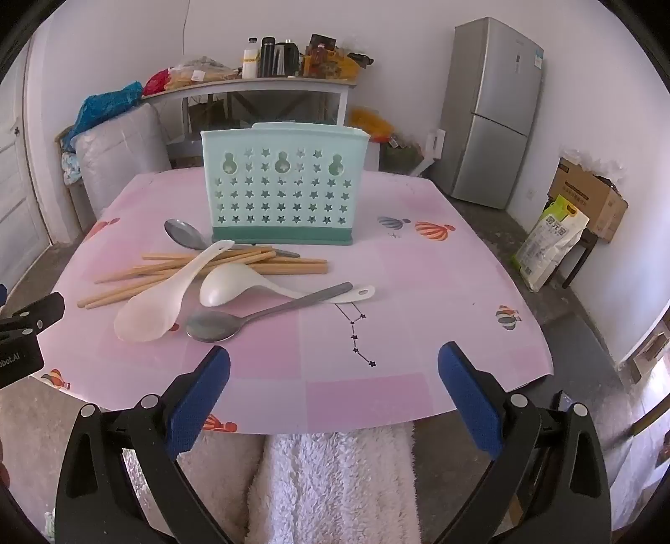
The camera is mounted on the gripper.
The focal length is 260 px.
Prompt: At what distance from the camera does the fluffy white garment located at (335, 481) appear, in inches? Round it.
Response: Close to 6 inches.

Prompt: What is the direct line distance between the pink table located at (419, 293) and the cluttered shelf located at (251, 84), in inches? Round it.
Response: Best guess: 44 inches.

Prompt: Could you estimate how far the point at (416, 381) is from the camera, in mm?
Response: 200 millimetres or so.

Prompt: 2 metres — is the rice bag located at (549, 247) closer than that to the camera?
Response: Yes

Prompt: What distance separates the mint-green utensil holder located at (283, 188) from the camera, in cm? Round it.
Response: Looks like 29 centimetres.

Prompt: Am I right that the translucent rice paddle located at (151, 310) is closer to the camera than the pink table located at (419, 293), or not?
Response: Yes

